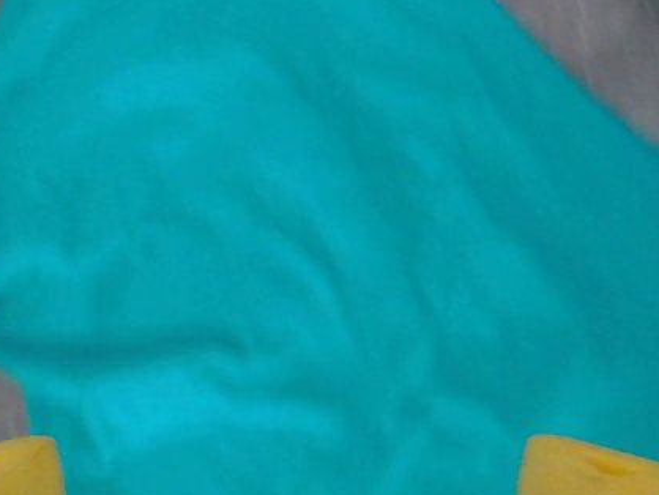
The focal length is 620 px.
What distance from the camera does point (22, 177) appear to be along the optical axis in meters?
0.400

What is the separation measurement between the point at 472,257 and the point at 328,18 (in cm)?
14.4

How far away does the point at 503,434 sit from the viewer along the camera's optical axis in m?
0.289

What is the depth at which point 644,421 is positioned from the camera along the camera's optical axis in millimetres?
273

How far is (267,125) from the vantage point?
33.1 cm

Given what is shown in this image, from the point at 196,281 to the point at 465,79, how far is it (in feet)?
0.591

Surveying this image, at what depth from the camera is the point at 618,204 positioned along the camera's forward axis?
0.274 m

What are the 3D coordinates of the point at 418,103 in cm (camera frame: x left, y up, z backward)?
(-4.3, 7.1, -30.3)

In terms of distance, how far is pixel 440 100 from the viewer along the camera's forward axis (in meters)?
0.299

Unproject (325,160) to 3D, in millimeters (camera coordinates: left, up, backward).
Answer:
(2, 45, -319)

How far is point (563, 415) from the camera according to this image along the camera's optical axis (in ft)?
0.922

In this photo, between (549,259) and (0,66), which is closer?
(549,259)

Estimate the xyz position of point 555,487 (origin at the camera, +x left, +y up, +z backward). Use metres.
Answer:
(-0.030, -0.032, -0.085)

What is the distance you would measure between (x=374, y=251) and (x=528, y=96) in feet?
0.333

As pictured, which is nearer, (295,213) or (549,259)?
(549,259)

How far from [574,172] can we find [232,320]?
18.8 cm

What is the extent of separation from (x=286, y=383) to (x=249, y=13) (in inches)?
8.00

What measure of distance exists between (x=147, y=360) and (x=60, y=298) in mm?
79

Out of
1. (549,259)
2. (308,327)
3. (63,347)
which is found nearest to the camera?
(549,259)

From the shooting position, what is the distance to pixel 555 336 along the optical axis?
0.924 feet

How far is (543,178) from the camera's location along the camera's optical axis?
0.930 ft

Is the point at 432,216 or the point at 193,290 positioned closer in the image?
the point at 432,216

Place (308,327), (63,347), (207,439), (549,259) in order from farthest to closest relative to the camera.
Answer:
(63,347), (207,439), (308,327), (549,259)
